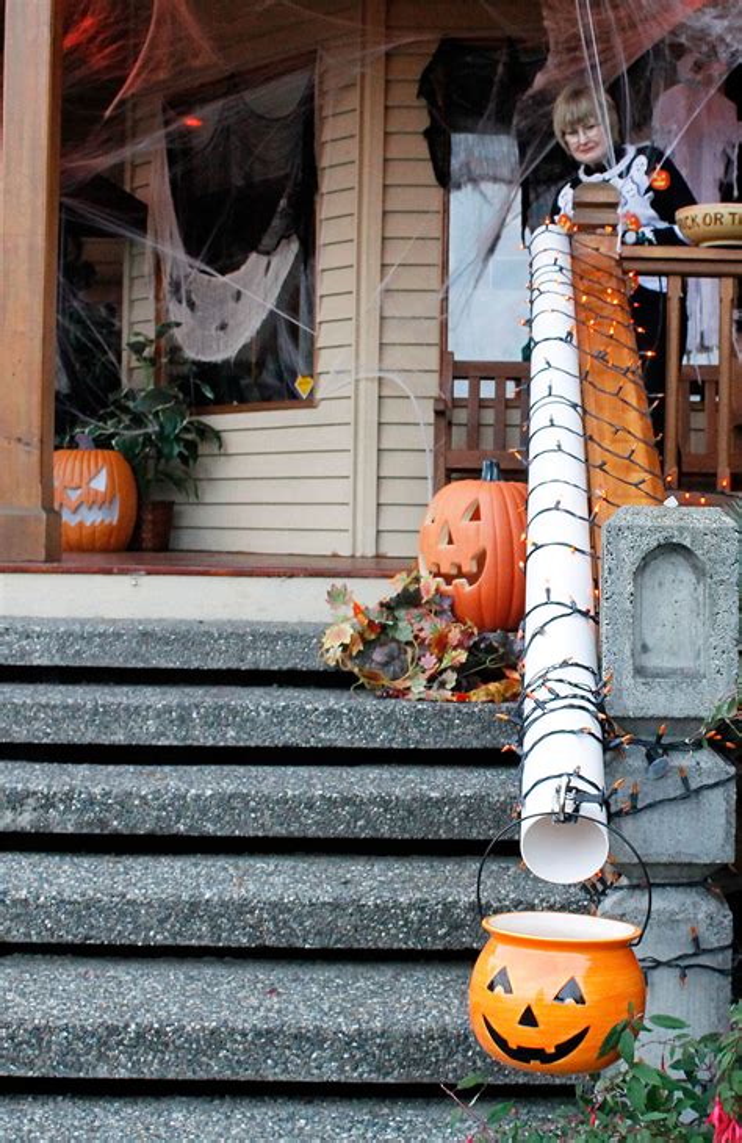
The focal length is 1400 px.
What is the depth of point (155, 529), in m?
7.309
